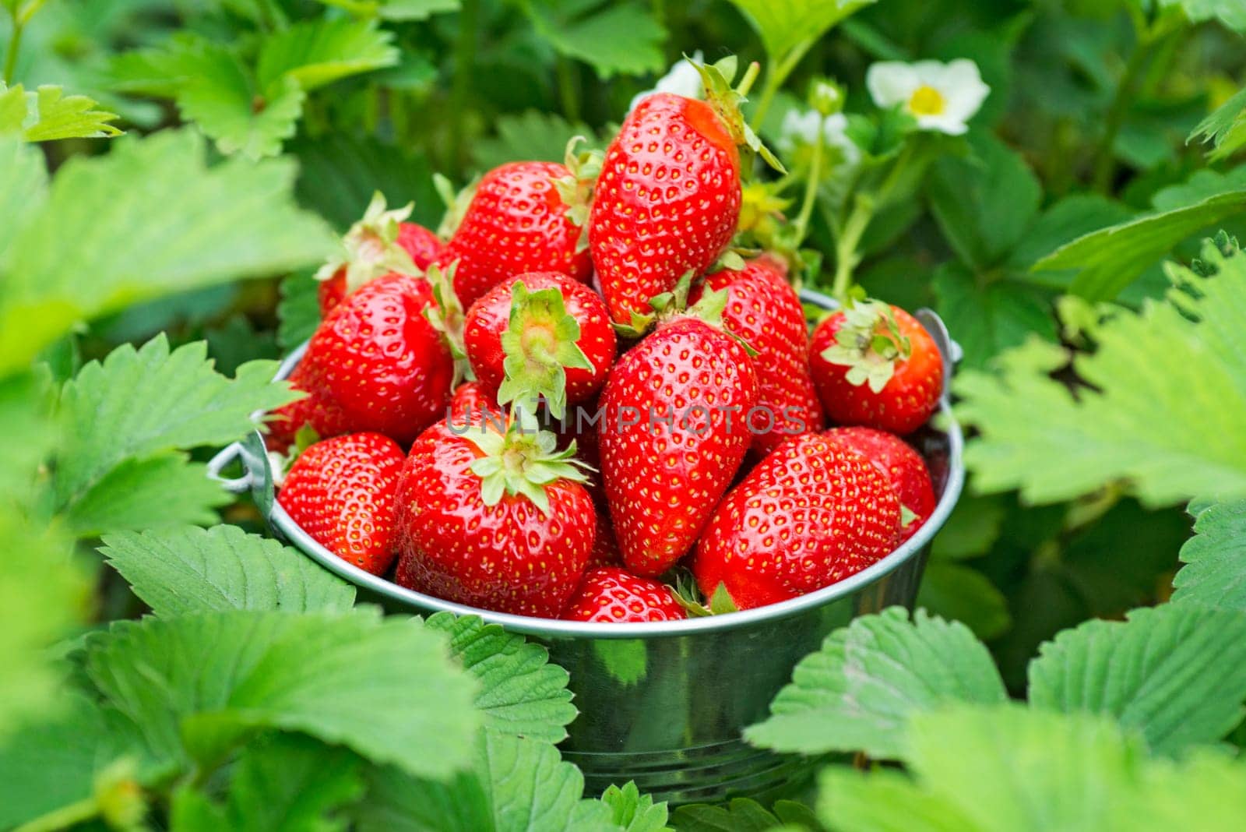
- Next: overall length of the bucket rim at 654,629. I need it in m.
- 0.110 m end to end.
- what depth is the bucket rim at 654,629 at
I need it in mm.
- Roughly 309 mm from the viewpoint.
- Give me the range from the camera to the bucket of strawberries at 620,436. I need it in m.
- Estimated at 0.338 m.
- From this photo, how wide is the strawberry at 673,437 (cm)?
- My estimate is 2.6 cm.
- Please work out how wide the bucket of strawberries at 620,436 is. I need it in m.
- That'd be about 0.123 m.
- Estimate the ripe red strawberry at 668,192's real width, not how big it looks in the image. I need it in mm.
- Maybe 27 mm.
